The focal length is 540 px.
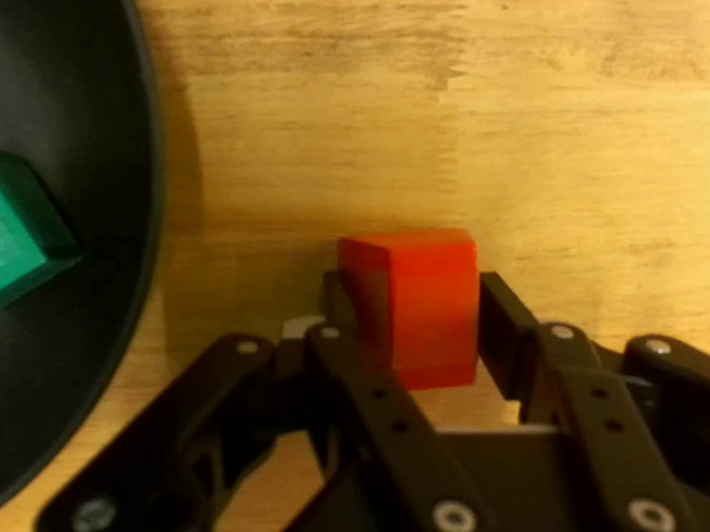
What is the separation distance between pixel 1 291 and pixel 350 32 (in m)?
0.124

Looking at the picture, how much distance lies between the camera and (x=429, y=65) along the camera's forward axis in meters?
0.174

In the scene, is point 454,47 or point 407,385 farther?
point 454,47

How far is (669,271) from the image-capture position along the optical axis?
0.194 m

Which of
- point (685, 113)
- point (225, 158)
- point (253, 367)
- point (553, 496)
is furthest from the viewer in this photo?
point (685, 113)

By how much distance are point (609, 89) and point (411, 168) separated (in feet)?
0.229

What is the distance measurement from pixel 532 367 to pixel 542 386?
0.013m

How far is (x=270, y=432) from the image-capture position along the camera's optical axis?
11.8 cm

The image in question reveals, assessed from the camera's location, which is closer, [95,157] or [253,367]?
[253,367]

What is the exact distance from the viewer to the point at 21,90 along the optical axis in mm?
150

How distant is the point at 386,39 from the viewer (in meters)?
0.171

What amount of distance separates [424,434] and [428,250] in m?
0.063

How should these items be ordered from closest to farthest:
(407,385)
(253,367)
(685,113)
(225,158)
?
(253,367) → (407,385) → (225,158) → (685,113)

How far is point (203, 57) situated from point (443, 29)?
7.5 cm

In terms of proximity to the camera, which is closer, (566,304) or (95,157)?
(95,157)

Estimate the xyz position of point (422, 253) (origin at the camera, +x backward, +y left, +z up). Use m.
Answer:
(-0.140, -0.017, 0.003)

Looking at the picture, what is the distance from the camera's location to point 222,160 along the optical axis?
16.8 cm

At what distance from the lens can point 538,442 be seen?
0.315 ft

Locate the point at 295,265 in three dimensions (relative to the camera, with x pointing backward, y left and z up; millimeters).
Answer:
(-175, 19, 0)

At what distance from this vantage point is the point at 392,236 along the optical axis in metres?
0.163

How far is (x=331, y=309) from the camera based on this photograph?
141 mm

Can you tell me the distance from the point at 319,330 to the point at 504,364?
52 mm

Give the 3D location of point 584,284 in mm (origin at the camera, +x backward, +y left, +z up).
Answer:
(-190, -78, -6)
